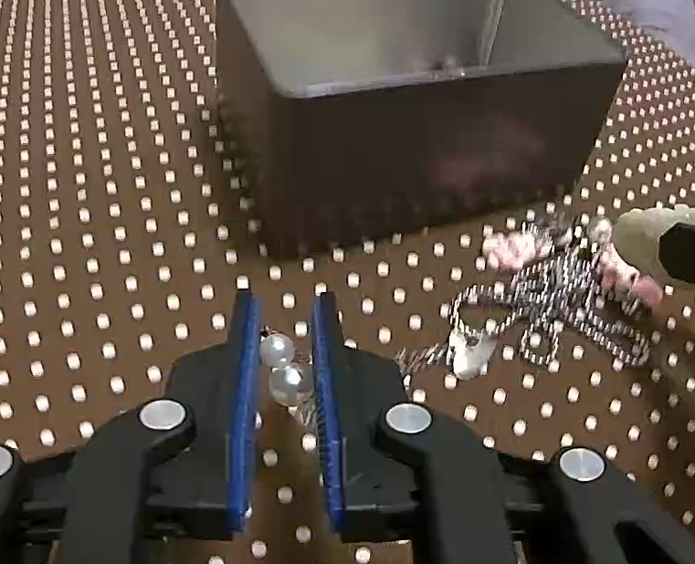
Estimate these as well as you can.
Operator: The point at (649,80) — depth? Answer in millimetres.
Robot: 320 millimetres.
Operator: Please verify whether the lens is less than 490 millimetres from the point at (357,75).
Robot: yep
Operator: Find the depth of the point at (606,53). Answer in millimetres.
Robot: Around 194 millimetres.
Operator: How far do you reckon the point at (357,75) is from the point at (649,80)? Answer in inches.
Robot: About 8.3 inches, straight-line.
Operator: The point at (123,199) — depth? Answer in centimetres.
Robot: Around 19.8 centimetres.
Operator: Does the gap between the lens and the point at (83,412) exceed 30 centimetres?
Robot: nope
